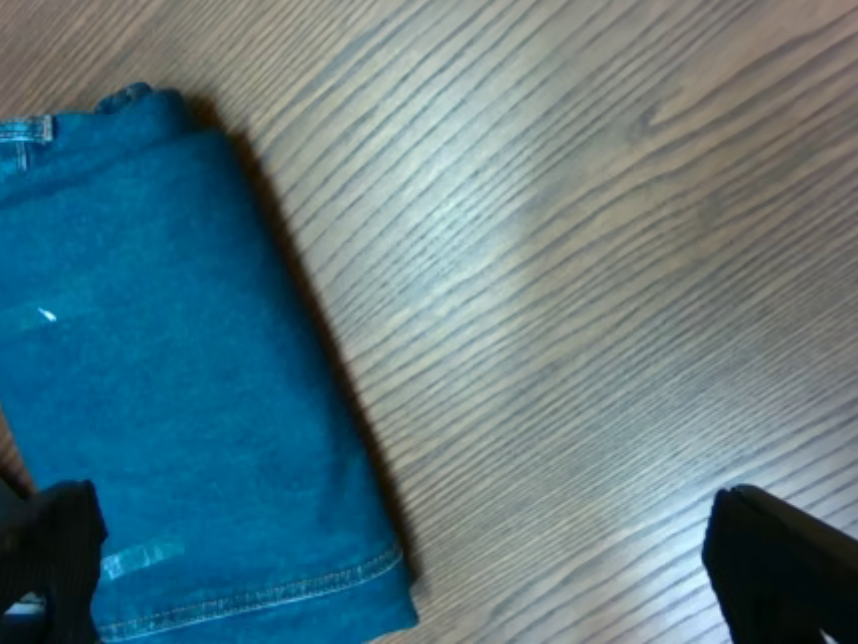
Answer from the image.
How far is the garment at (109, 271) beyond where the jaws currently end, along the gripper axis?

0.211 m.

How big is the sideways gap from the hand to the garment at (109, 271), and which way?

Left: 0.142 m.

